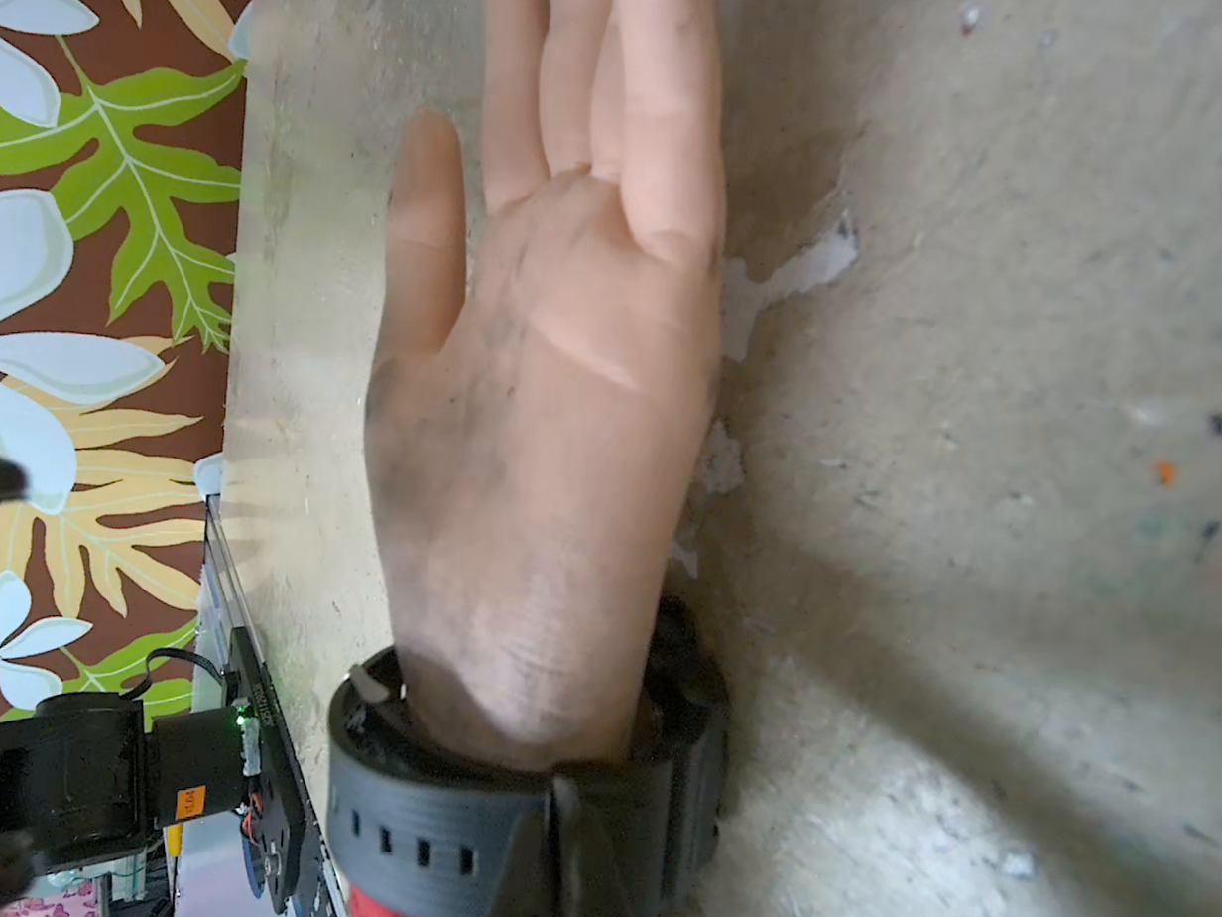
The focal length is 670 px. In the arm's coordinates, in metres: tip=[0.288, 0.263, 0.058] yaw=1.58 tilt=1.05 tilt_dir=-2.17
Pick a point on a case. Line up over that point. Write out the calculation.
Case: at (684, 749)
Where the gripper would land: (653, 814)
Gap right in the picture: about -0.002 m
Gap up in the picture: about 0.007 m
Picture right, in the arm's axes = (cos(yaw), sin(yaw)) = (cos(1.58), sin(1.58)) = (-0.009, 1.000)
Picture up, in the arm's axes = (-sin(yaw), cos(yaw)) = (-1.000, -0.009)
Move = gap right * picture right + gap up * picture up = -0.002 * (-0.009, 1.000) + 0.007 * (-1.000, -0.009) = (-0.007, -0.002) m
Target = tip + move = (0.288, 0.263) + (-0.007, -0.002) = (0.281, 0.261) m
Length of the move = sqrt((-0.007)^2 + (-0.002)^2) = 0.007 m
Lined up before the move (within 0.02 m)? 0.007 < 0.02, so yes
